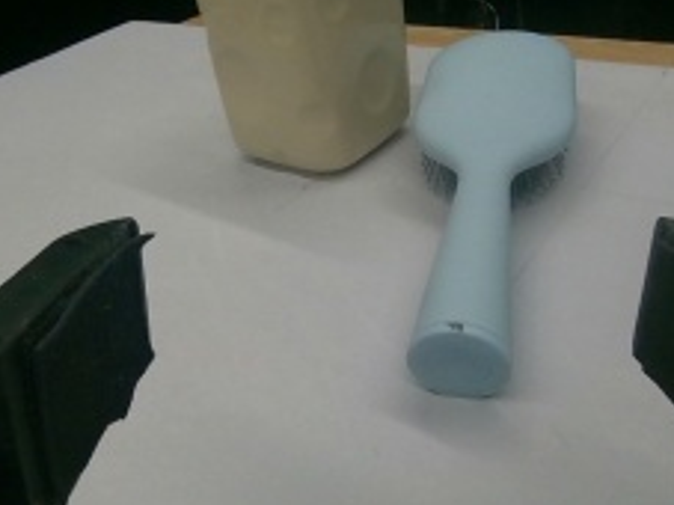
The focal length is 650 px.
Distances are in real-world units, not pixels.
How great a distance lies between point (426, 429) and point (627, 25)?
1628mm

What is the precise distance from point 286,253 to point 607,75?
23.6 centimetres

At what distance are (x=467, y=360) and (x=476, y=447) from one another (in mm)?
24

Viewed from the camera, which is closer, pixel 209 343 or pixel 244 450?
pixel 244 450

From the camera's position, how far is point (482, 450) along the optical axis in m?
0.181

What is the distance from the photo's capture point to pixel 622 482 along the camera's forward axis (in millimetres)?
167

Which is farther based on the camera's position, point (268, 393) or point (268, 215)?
point (268, 215)

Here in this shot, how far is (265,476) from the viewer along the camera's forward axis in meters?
0.185

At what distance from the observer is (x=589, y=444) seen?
6.99 inches

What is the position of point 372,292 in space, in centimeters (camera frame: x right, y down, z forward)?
(1.4, 1.5, 24.5)

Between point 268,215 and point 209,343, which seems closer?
point 209,343

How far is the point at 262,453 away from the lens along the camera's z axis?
192mm

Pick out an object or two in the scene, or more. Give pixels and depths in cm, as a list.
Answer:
- hairbrush (485, 179): 24.3 cm

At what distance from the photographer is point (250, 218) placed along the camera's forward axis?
30.2cm

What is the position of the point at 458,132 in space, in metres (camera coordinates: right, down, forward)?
(0.051, -0.050, 0.268)

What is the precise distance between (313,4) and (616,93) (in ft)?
0.619

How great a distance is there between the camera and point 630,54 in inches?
17.21

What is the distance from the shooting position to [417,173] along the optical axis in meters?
0.315
